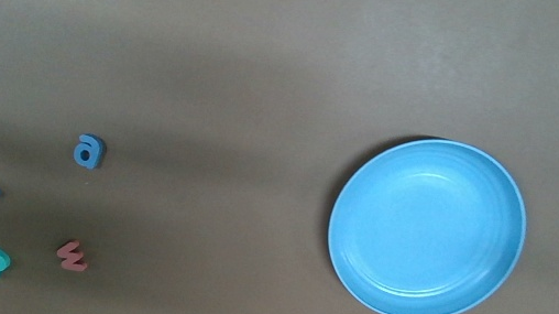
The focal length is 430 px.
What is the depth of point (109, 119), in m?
0.43
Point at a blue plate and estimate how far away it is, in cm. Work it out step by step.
Pixel: (428, 218)
Edge pixels: (329, 230), (525, 230)
Apparent span = 525 - 329 = 196 px
Real span ~ 19.6 cm
Distance from the camera = focal length * real span / apparent span = 430 * 19.6 / 196 = 43.0 cm
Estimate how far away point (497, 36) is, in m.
0.40
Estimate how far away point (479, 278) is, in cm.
45.4
